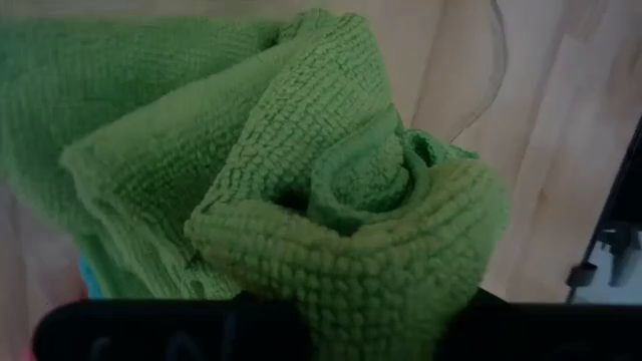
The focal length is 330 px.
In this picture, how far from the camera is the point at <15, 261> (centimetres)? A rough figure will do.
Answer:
13 centimetres
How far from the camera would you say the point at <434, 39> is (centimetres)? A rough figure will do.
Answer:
19 centimetres
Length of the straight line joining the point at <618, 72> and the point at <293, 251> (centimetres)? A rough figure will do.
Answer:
39 centimetres
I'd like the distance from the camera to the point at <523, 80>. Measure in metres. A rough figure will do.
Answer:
0.24 metres
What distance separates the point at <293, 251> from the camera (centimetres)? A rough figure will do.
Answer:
6 centimetres
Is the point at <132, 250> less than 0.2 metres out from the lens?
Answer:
yes
